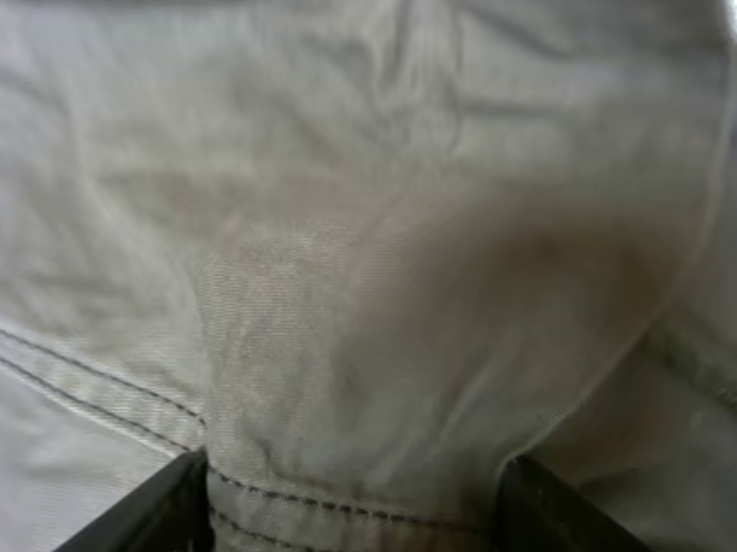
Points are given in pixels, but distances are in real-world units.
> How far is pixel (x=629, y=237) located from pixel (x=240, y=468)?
Just about 3.0 inches.
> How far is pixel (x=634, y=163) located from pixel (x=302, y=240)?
Just about 2.4 inches.
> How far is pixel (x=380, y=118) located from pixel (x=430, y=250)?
Just about 1.2 inches.
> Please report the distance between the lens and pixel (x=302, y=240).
It's roughly 4.2 inches from the lens.
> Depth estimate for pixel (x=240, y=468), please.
3.7 inches or so.
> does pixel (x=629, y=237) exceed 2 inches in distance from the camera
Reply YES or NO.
YES
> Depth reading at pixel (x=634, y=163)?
Estimated at 3.8 inches.
